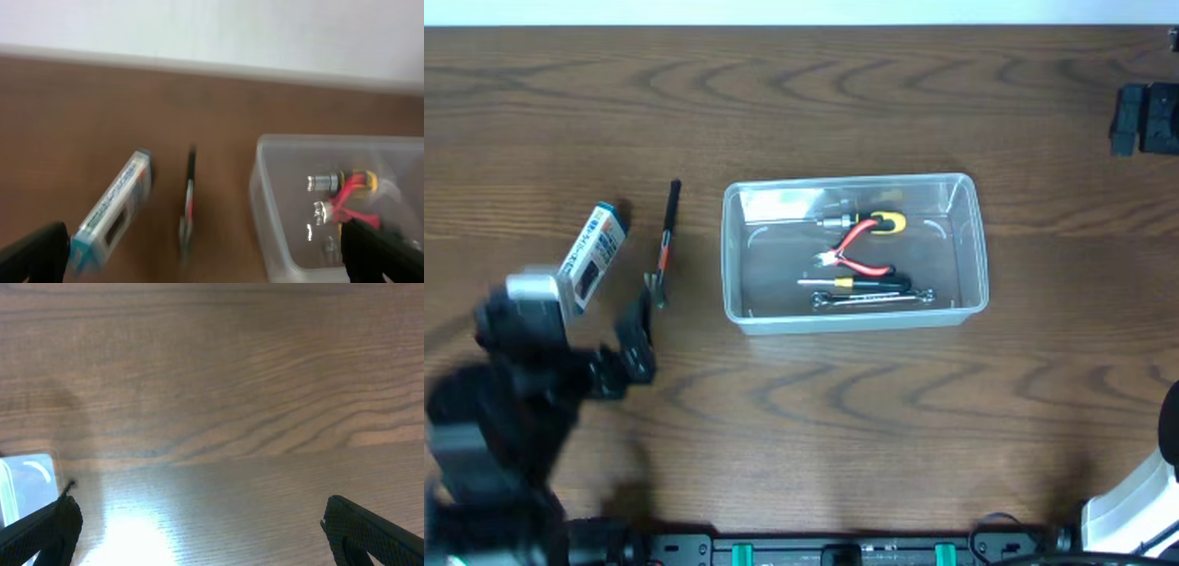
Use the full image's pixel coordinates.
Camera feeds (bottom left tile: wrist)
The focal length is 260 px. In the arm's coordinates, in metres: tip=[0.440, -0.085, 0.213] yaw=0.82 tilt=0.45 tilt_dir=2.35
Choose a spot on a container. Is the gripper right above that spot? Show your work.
Container: at (30, 472)
Spot straight below the gripper: (198, 456)
Offset right in the image ≈ -0.211 m
Offset up in the image ≈ -0.022 m
Image right, in the arm's axes = (cos(yaw), sin(yaw)) = (cos(0.82), sin(0.82)) = (0.682, 0.731)
Image up, in the arm's axes = (-sin(yaw), cos(yaw)) = (-0.731, 0.682)
Move = offset right * image right + offset up * image up = -0.211 * (0.682, 0.731) + (-0.022) * (-0.731, 0.682) = (-0.128, -0.169) m
New position = tip + move = (0.440, -0.085) + (-0.128, -0.169) = (0.312, -0.254) m
Distance to move = sqrt((-0.128)^2 + (-0.169)^2) = 0.212 m
Lined up (within 0.02 m)? 0.212 >= 0.02, so no
